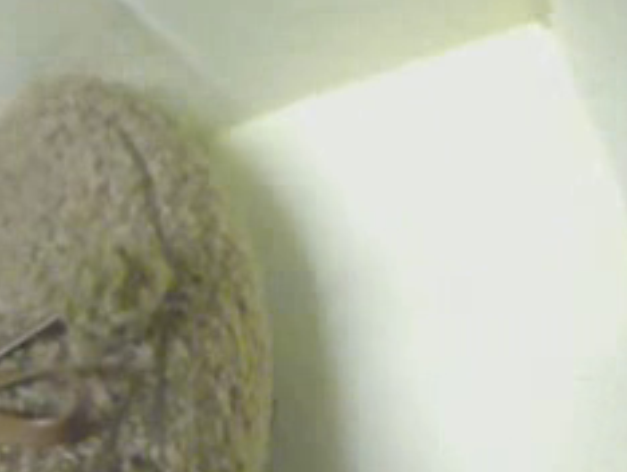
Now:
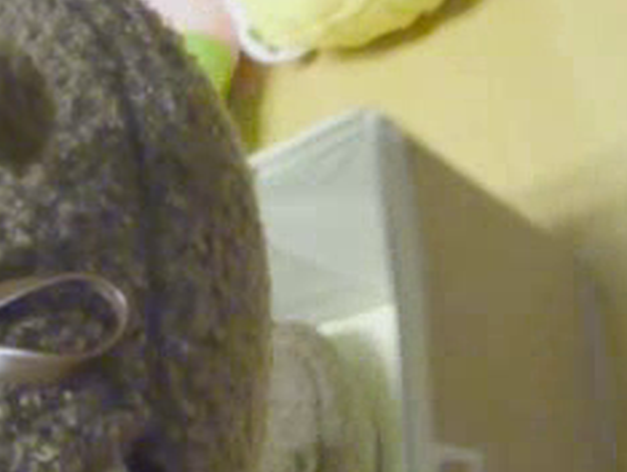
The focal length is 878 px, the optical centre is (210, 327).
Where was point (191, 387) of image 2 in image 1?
moved
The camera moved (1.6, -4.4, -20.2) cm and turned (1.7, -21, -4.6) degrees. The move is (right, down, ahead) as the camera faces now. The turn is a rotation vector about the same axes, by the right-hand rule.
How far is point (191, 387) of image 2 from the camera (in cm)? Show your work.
Same point in image 1: it moved, so can't triangulate
Depth by eye ≈ 12.7 cm
